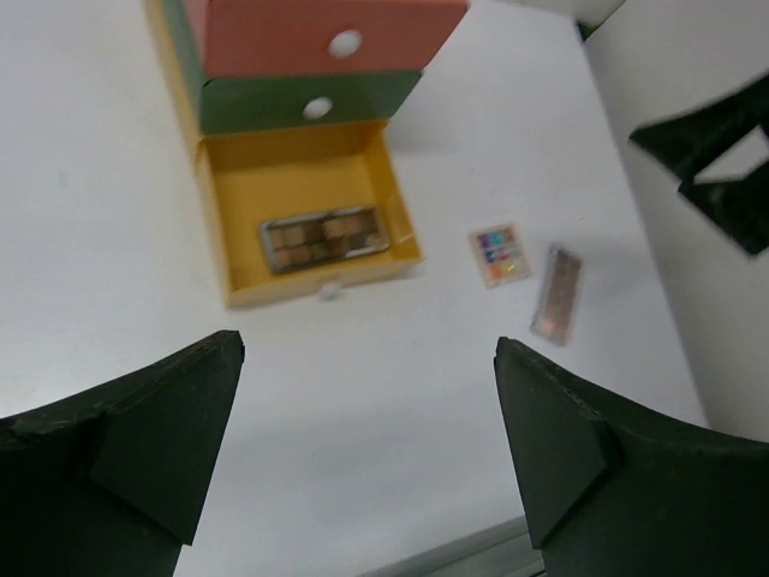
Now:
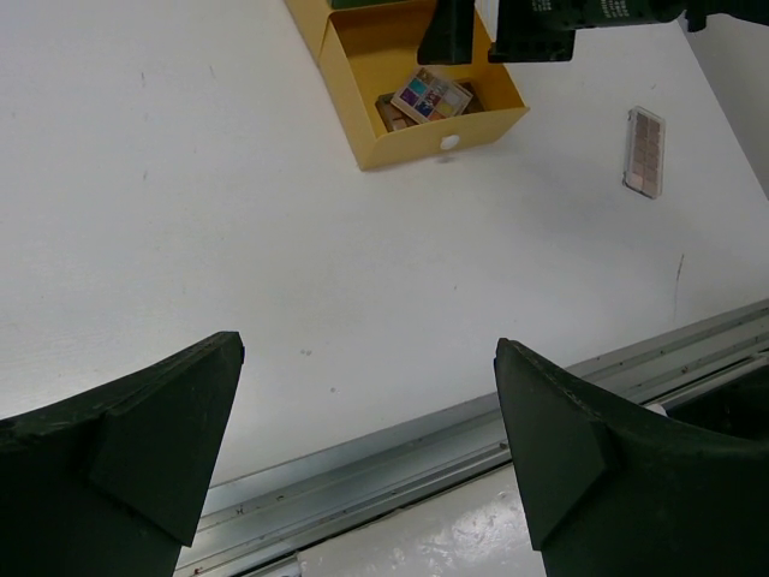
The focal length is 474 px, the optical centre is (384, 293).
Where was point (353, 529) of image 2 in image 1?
out of view
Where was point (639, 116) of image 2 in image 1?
[560, 252]
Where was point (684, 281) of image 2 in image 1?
hidden
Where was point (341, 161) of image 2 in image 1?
[204, 295]
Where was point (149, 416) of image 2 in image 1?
on the gripper
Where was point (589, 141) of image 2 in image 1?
[500, 279]
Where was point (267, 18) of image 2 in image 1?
[147, 117]
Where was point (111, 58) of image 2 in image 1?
out of view
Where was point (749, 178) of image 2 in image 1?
[665, 325]
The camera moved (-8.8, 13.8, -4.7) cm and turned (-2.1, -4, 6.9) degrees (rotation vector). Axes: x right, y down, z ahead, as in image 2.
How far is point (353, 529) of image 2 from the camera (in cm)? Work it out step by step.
In image 1: out of view, so can't triangulate
Depth by eye ≈ 39.1 cm
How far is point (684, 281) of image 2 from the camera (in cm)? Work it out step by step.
In image 1: hidden, so can't triangulate
Depth by eye ≈ 57.9 cm
